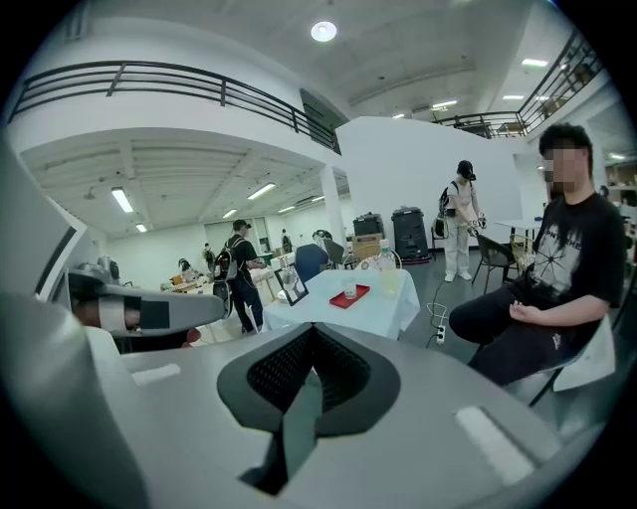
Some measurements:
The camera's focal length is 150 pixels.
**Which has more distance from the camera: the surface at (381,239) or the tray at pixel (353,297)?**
The surface at (381,239)

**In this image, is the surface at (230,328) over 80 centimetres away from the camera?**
Yes

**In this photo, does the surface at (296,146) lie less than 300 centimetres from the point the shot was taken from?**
Yes

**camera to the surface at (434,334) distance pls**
102 centimetres

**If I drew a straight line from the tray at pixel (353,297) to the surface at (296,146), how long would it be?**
264 centimetres

